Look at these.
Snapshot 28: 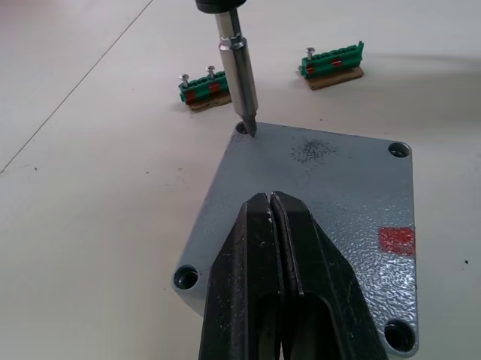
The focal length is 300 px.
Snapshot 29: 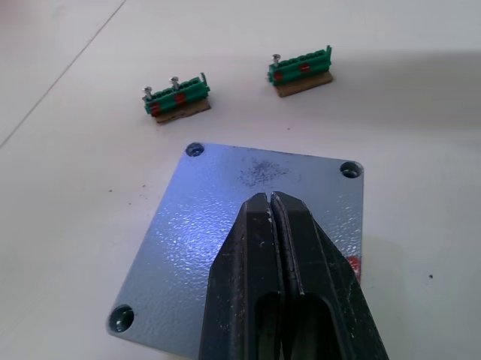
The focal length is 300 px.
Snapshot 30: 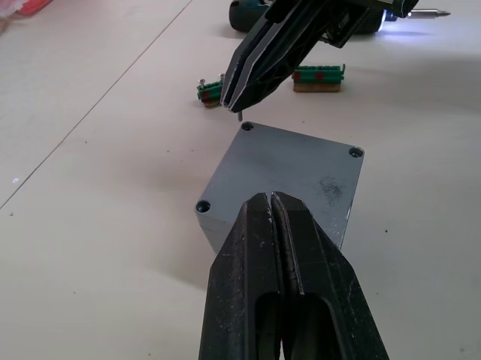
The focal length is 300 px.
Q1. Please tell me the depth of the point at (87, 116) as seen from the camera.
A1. The camera is 11.8 in from the point at (87, 116).

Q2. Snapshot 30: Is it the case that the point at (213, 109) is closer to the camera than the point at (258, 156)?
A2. No

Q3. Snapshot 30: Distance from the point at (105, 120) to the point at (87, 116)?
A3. About 0.9 in, straight-line.

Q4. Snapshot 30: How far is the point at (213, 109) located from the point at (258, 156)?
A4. 5.3 in

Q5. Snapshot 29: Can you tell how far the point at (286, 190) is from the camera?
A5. Close to 4.3 in.

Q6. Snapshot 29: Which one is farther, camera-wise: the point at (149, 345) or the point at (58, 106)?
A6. Farther: the point at (58, 106)

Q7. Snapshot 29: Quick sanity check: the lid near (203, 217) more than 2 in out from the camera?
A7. Yes

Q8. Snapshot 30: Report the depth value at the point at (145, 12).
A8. Around 16.4 in.

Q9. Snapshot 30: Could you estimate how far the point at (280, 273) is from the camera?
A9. About 2.4 in from the camera.

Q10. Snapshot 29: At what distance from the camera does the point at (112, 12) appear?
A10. It's about 13.0 in away.

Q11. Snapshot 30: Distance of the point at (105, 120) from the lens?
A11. 11.6 in.

